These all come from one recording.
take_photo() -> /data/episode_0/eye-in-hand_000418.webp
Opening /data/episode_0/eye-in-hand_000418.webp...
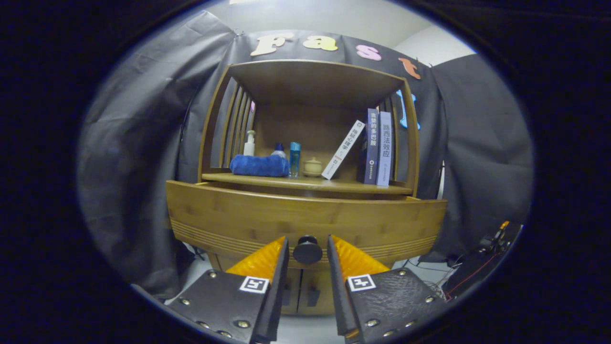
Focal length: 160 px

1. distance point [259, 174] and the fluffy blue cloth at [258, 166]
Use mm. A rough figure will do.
28 mm
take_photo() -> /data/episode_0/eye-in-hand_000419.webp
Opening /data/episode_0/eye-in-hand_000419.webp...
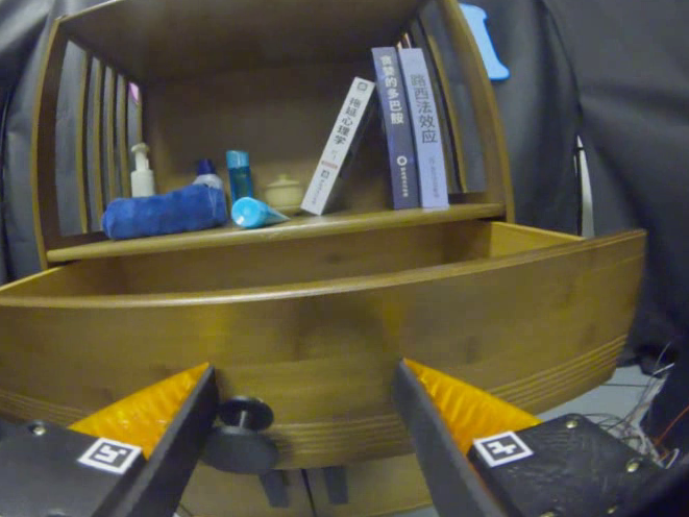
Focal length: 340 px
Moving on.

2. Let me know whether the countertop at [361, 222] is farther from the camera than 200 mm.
yes
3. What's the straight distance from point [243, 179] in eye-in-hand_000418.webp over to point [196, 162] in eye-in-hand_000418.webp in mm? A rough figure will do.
477 mm
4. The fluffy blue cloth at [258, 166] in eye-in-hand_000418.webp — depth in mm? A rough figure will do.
413 mm
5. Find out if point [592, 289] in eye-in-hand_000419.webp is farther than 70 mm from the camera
yes
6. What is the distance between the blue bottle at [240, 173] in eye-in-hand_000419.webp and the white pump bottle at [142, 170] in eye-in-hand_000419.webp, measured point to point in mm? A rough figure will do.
185 mm
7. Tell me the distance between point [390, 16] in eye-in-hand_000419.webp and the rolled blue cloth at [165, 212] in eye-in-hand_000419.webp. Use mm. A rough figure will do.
508 mm
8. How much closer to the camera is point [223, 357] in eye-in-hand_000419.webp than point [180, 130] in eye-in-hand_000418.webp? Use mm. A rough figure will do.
386 mm
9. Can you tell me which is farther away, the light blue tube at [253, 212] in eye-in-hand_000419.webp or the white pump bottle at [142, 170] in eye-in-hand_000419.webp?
the white pump bottle
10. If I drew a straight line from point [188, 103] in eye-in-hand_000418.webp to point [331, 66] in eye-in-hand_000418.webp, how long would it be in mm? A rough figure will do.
710 mm
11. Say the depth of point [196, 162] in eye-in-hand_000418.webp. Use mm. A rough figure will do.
596 mm
